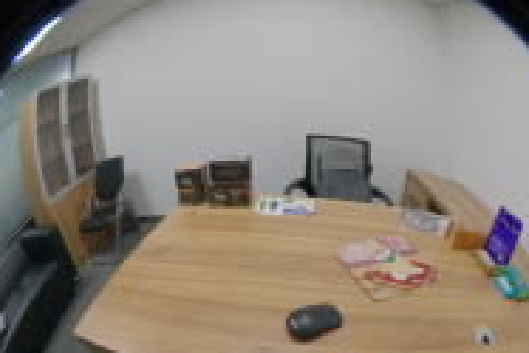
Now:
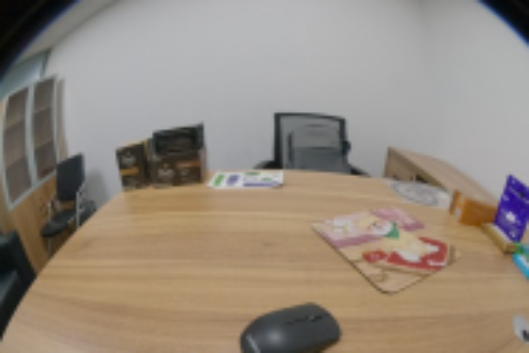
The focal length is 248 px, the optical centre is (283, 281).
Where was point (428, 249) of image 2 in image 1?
[415, 271]
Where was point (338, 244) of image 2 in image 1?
[348, 265]
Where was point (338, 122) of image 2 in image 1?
[362, 145]
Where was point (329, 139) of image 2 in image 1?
[354, 162]
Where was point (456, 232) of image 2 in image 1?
[446, 257]
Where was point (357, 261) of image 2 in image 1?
[360, 278]
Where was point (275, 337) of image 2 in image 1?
[305, 319]
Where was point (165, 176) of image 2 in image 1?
[219, 199]
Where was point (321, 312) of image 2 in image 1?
[332, 308]
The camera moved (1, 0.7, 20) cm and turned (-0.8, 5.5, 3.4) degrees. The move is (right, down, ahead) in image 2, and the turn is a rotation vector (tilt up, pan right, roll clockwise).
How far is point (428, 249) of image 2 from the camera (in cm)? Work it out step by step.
Same point in image 1: (415, 271)
Lens distortion: too large to triangulate
Depth by eye: about 41.2 cm
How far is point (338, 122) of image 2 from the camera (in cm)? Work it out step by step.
Same point in image 1: (362, 145)
Lens distortion: too large to triangulate
Depth by eye: about 120.0 cm
